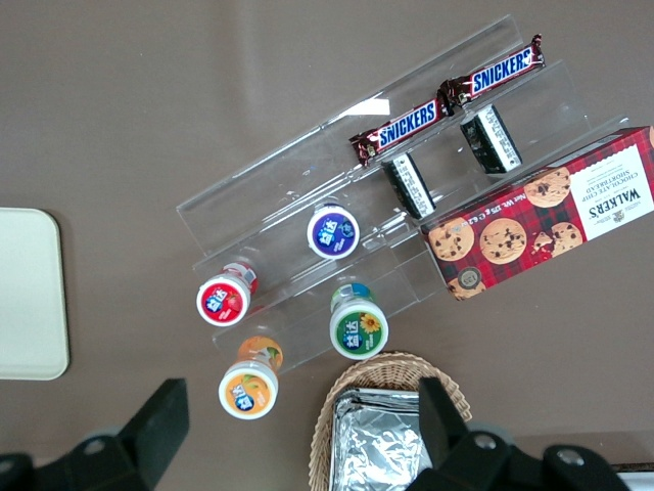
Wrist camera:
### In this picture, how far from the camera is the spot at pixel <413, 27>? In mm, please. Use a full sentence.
From the look of it, the spot at pixel <413, 27> is 531 millimetres from the camera.

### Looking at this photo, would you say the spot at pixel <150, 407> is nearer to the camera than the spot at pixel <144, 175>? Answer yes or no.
Yes

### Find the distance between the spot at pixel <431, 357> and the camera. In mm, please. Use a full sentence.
The distance between the lens and the spot at pixel <431, 357> is 612 millimetres.

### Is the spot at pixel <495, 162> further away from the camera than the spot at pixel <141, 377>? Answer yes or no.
No

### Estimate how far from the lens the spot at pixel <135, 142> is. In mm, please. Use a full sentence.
Along the camera's viewing axis, the spot at pixel <135, 142> is 552 millimetres out.

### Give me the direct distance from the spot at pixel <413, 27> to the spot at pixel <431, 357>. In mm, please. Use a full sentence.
The direct distance between the spot at pixel <413, 27> and the spot at pixel <431, 357> works out to 463 millimetres.

